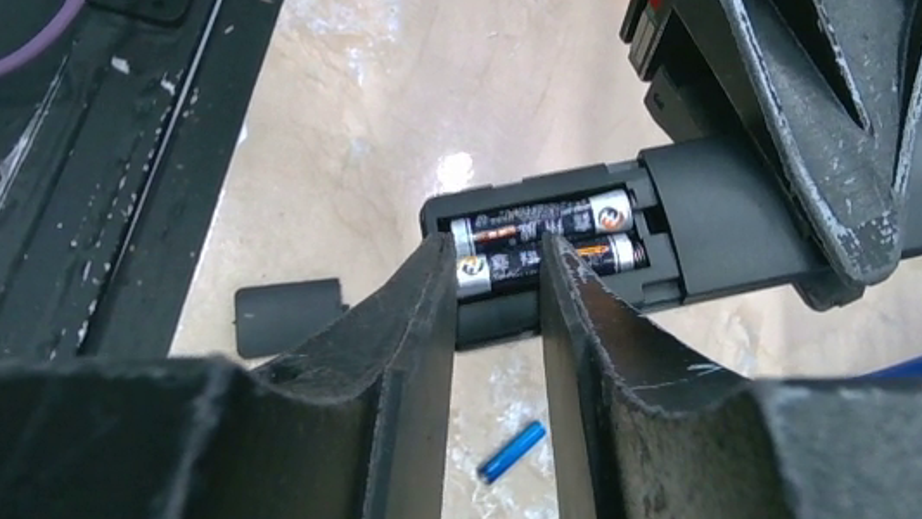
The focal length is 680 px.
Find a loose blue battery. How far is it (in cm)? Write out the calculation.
Position in the image: (511, 450)
Endpoints: (480, 480), (542, 425)
Size in the image = √((542 − 480)² + (480 − 425)²) = 83 px
Real size ≈ 4.5 cm
Distance = focal length × real size / size in the image = 680 × 4.5 / 83 = 36.9 cm
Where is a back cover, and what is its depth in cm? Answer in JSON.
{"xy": [284, 317], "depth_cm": 36.5}
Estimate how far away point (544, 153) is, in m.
0.462
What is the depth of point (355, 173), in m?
0.416
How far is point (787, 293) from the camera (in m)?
0.477
